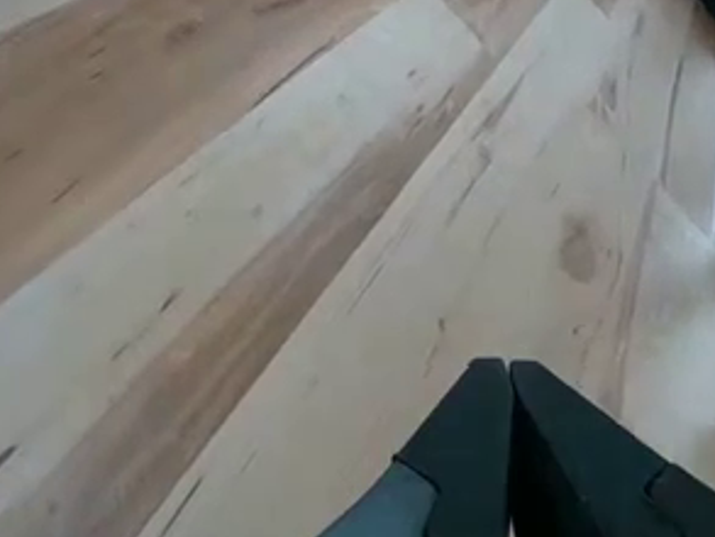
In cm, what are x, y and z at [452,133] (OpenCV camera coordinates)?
(3.2, -4.5, 26.3)

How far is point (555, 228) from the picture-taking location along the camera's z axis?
0.275 m

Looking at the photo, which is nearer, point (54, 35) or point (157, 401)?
point (157, 401)

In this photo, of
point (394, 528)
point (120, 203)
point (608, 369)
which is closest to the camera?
point (394, 528)

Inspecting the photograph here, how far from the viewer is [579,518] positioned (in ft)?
0.224

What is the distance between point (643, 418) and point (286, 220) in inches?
5.40

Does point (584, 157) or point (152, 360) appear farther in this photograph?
point (584, 157)

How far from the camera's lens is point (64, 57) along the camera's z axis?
180mm

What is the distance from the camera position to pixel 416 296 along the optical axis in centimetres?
21.3

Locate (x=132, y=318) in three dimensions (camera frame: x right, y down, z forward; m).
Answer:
(-0.043, 0.010, 0.159)

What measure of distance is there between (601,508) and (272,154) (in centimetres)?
15.5

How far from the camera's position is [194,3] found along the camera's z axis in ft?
0.707

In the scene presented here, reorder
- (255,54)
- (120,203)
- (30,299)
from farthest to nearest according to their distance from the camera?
1. (255,54)
2. (120,203)
3. (30,299)

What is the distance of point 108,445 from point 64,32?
3.74 inches

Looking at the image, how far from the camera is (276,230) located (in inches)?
7.62

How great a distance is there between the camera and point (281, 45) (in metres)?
0.230

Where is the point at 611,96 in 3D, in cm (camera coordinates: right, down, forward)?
(12.2, -8.2, 36.8)

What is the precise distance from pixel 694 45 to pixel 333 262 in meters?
0.416

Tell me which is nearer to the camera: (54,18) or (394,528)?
(394,528)

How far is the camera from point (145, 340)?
15.9 centimetres

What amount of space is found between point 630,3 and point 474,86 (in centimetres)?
22.8

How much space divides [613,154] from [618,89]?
0.197ft

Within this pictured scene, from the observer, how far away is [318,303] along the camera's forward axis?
0.190 metres
